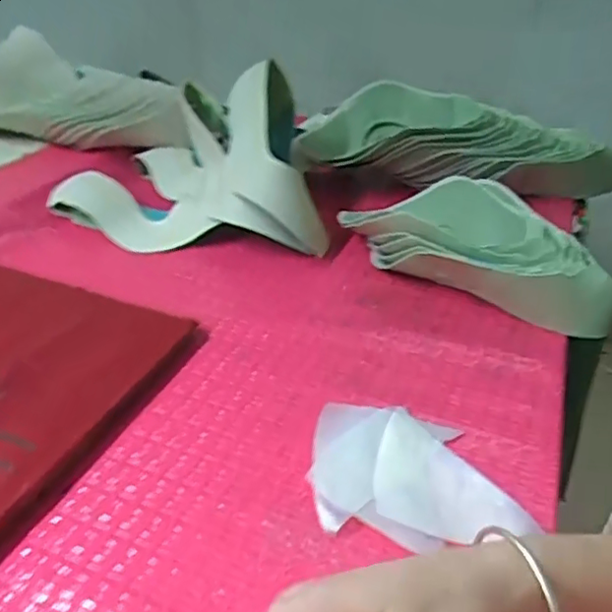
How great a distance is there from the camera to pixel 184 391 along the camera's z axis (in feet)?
1.709

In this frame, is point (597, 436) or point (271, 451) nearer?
point (271, 451)

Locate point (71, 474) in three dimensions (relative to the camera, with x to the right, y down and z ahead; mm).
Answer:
(-173, 124, 447)

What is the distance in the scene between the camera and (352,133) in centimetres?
89.9

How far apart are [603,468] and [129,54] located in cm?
165.4

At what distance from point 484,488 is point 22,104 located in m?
0.827

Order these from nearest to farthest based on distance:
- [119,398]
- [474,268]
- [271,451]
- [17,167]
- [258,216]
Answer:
[271,451], [119,398], [474,268], [258,216], [17,167]

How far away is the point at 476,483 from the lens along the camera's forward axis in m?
0.421

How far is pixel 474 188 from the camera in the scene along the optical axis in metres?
0.659

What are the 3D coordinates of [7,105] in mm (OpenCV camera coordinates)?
(-446, -299, 907)

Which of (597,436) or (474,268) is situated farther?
(597,436)

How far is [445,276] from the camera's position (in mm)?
604

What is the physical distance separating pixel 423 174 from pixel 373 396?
406 millimetres

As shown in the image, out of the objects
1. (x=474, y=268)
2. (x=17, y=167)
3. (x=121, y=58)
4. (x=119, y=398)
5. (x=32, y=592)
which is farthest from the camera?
(x=121, y=58)

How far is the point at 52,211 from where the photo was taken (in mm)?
792

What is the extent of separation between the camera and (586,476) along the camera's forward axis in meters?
1.619

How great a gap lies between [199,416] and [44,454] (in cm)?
11.6

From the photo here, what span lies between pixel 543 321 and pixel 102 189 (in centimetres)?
58.2

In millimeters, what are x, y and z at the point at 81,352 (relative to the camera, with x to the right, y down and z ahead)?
(-200, 42, 541)

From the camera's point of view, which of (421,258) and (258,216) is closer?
(421,258)

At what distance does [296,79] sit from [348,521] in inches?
80.05

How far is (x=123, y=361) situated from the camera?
0.536 m

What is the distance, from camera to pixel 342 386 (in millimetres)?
518
